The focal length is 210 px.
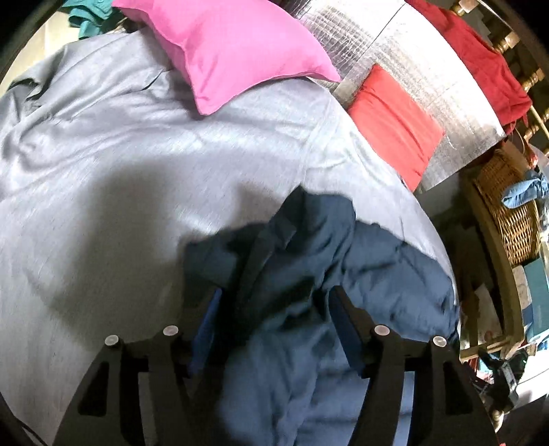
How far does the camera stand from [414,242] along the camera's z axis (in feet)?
1.356

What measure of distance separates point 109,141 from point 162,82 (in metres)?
0.177

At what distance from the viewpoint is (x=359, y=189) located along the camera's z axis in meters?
0.388

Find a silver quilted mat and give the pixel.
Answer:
[411, 51]

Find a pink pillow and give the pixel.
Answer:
(233,51)

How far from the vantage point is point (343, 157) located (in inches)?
15.88

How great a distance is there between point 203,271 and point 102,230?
0.098 metres

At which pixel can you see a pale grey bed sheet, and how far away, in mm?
[103,155], 148 mm

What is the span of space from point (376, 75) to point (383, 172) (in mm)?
426

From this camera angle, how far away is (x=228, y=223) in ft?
0.654

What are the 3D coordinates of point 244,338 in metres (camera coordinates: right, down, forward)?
(-0.016, 0.057, 0.106)

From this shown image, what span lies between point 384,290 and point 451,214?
3.757 ft

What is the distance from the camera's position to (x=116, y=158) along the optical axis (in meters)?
0.157

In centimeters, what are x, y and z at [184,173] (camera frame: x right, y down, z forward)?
(-9.3, -6.5, 19.8)

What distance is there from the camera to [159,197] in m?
0.173

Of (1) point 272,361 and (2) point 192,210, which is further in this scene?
(2) point 192,210

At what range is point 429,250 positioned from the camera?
1.421 ft

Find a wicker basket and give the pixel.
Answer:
[511, 213]

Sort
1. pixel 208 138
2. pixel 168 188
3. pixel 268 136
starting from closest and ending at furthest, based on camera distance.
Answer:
pixel 168 188
pixel 208 138
pixel 268 136

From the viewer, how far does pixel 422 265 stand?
0.591 feet

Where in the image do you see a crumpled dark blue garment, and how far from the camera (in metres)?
(302, 247), 0.134 metres

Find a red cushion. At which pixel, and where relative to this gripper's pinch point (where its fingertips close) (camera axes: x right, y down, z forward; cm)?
(394, 120), offset (41.8, -43.3, 43.5)

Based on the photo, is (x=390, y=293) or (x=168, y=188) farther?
(x=168, y=188)
